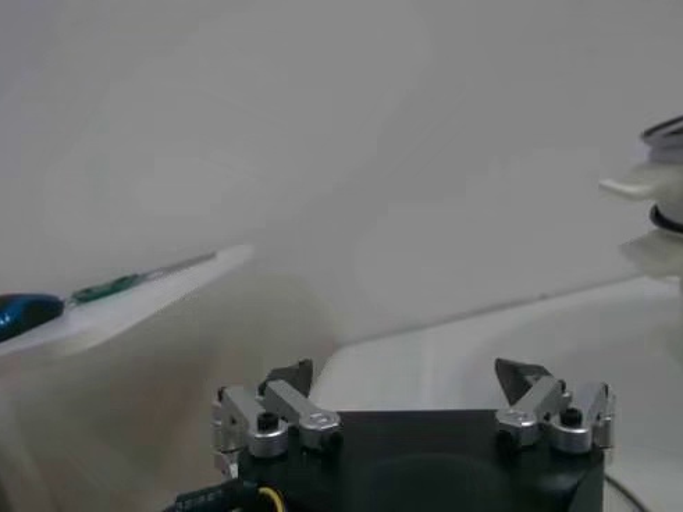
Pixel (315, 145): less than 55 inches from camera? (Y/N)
Y
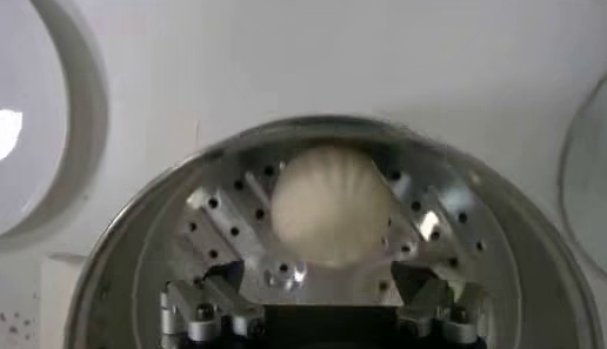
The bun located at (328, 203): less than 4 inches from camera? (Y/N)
N
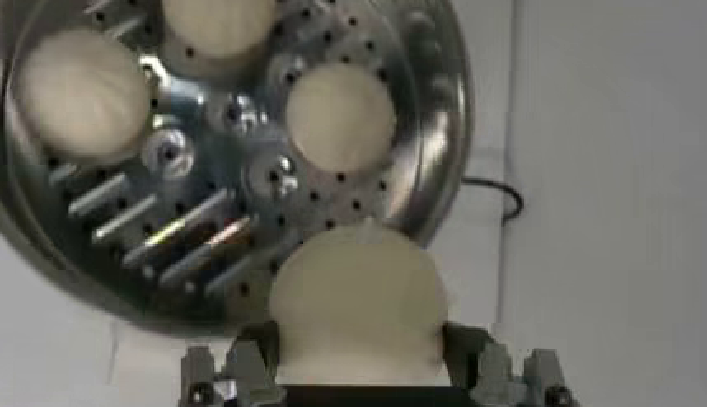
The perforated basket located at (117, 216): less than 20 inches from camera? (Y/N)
Y
